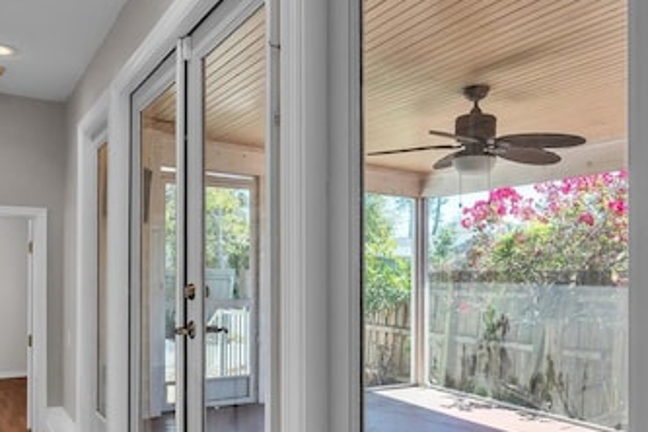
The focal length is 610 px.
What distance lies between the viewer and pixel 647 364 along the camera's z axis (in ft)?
2.47

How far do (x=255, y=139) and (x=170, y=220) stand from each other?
2.57 feet

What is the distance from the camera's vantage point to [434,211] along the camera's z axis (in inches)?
47.6

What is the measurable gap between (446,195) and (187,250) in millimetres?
1296

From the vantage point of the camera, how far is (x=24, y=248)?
836 cm

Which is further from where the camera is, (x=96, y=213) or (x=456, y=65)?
(x=96, y=213)

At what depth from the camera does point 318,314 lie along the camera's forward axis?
4.55 ft

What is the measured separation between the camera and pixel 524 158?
104 cm

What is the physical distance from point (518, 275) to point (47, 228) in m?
4.24

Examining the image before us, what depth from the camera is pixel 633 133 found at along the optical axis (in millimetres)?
809

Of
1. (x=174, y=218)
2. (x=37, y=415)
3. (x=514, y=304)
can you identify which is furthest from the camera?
(x=37, y=415)

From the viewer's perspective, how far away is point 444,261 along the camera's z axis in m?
1.17

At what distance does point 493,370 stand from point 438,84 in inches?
22.2

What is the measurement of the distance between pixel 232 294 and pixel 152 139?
109 cm

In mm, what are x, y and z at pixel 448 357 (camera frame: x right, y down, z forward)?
(235, 272, 1146)

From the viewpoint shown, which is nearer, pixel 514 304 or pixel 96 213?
pixel 514 304

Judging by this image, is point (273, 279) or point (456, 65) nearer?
point (456, 65)

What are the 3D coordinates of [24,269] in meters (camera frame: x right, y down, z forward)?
(-4.27, 0.77, 8.33)

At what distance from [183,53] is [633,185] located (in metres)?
1.87

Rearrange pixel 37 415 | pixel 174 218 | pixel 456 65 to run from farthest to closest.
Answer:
1. pixel 37 415
2. pixel 174 218
3. pixel 456 65

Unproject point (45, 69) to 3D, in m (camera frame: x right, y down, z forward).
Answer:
(-1.81, -0.94, 3.93)

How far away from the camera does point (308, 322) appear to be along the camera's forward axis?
137 cm

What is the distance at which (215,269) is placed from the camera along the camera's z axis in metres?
2.10
